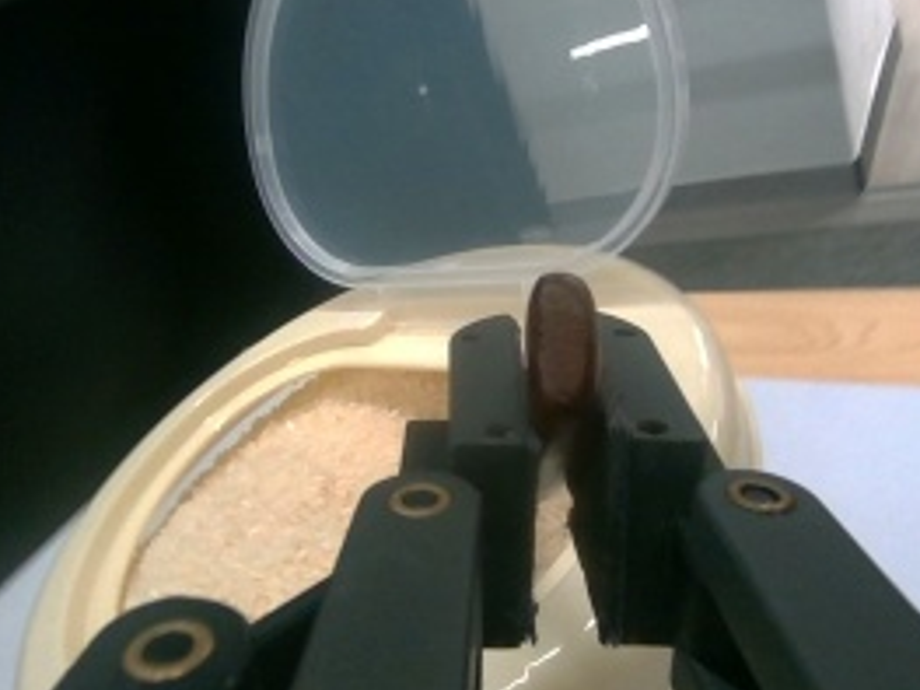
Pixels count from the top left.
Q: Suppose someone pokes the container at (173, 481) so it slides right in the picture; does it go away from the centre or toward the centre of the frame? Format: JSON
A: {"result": "toward the centre"}
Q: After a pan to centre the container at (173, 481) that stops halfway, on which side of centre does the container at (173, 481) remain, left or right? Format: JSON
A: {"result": "left"}
